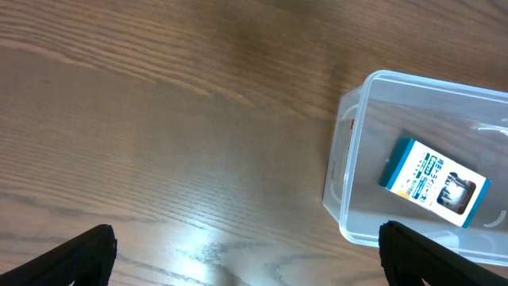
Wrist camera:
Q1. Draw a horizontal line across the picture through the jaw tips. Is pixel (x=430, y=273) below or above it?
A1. Below

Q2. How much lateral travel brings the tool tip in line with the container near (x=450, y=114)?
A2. Right 28.8 cm

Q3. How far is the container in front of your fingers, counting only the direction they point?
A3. 28.8 cm

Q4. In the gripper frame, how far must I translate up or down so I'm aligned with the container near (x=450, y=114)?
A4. Down 5.7 cm

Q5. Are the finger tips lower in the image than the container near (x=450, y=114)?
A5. Yes

